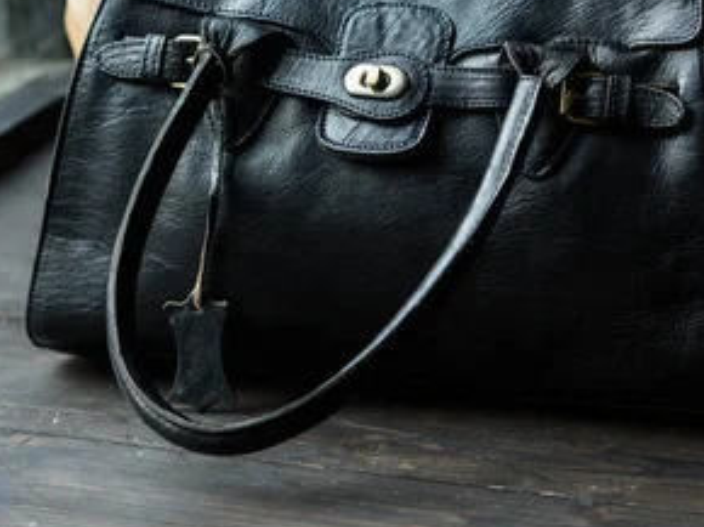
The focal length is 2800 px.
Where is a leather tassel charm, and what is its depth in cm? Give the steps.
Pixel: (200, 358)
Edge pixels: (202, 411), (205, 297)
Span in the image = sqrt((205 - 202)**2 + (411 - 297)**2) = 114 px
Physical span ~ 5.7 cm
Distance from the camera = focal length * physical span / span in the image = 2800 * 5.7 / 114 = 140.0 cm
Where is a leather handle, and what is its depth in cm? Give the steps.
Pixel: (360, 360)
Edge pixels: (112, 365), (530, 127)
Span in the image = sqrt((530 - 112)**2 + (365 - 127)**2) = 481 px
Physical span ~ 22.7 cm
Distance from the camera = focal length * physical span / span in the image = 2800 * 22.7 / 481 = 132.1 cm
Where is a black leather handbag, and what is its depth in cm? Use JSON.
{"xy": [423, 151], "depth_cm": 138.3}
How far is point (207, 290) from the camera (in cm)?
139.4
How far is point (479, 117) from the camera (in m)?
1.384
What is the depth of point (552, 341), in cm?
137.3
